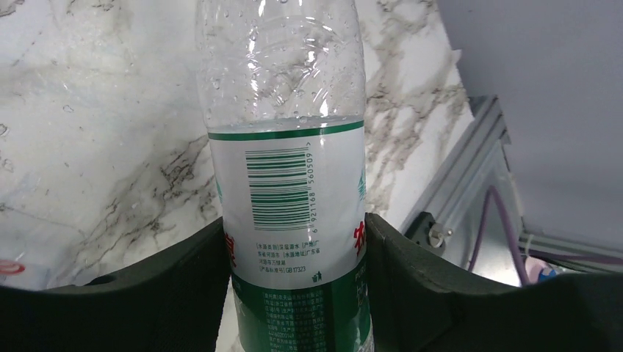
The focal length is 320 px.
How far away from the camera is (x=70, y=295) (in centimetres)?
4.5

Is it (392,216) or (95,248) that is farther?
(392,216)

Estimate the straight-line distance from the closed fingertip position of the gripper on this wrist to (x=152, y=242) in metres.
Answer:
0.106

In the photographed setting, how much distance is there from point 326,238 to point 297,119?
0.041 m

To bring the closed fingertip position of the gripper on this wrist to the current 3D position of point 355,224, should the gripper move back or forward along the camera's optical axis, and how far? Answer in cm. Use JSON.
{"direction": "back", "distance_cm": 3.2}

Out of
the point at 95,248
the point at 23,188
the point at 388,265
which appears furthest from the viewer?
the point at 95,248

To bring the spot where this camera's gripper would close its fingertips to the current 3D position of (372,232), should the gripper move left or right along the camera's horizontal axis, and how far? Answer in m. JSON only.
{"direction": "right", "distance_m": 0.030}

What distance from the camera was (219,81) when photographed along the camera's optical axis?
0.333 feet

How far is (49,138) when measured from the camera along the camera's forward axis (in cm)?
16.0

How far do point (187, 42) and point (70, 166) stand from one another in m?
0.098

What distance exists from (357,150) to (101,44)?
155mm

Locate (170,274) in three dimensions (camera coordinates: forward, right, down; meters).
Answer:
(0.079, -0.036, 0.024)

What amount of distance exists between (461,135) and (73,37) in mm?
404

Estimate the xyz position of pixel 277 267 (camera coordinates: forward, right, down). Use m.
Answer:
(0.109, -0.013, 0.030)

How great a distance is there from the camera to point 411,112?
342 millimetres

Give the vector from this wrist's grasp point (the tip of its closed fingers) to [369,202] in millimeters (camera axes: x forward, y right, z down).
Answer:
(166, 61, 3)

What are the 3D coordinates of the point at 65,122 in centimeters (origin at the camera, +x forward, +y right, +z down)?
(16.4, -12.9, -3.0)

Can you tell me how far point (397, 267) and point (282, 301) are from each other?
0.045 m

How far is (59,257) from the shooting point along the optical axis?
167 millimetres

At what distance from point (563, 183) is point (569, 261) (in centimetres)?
14.4

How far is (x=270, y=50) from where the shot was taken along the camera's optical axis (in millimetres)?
97

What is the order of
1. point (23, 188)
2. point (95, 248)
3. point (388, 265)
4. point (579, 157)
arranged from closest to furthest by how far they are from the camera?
point (388, 265) < point (23, 188) < point (95, 248) < point (579, 157)

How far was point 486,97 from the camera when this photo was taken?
45.3 centimetres

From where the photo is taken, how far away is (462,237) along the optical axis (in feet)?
1.447

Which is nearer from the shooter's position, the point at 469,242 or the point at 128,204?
the point at 128,204

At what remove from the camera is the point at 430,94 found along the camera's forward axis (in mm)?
362
